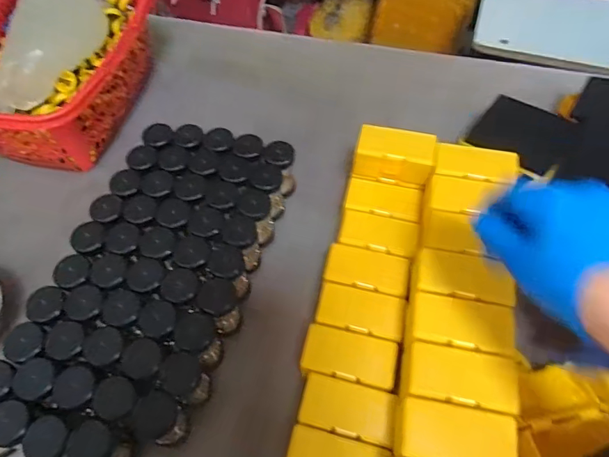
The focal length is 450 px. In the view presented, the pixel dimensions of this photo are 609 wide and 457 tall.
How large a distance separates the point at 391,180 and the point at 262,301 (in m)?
0.196

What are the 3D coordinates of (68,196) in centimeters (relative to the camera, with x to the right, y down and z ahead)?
(-28.6, -3.8, 53.4)

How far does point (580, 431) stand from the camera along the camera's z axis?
1.208ft

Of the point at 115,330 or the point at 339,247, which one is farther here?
the point at 339,247

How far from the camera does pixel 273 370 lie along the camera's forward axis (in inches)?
16.67

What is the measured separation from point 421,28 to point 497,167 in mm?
906

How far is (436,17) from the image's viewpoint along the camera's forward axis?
1200 mm

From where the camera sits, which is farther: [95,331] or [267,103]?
[267,103]

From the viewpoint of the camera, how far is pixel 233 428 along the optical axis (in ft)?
1.330

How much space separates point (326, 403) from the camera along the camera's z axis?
382mm

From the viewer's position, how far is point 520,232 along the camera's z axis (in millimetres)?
273

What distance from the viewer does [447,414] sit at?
34.0 centimetres

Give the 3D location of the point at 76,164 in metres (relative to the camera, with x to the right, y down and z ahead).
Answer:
(-0.279, -0.079, 0.541)

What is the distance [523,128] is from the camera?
21.94 inches

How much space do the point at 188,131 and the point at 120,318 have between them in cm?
22.4

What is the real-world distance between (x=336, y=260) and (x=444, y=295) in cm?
11.1

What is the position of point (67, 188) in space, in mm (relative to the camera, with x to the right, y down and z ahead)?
(-290, -49, 540)

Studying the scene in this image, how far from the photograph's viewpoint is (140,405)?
35.9cm

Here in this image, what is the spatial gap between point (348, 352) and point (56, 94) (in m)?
0.444

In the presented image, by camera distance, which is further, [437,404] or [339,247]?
[339,247]

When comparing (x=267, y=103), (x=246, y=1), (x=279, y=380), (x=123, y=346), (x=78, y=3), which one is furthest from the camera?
(x=246, y=1)

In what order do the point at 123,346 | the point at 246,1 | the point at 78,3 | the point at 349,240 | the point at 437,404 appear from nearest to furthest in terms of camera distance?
the point at 437,404 → the point at 123,346 → the point at 349,240 → the point at 78,3 → the point at 246,1

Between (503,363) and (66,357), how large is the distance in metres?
0.358
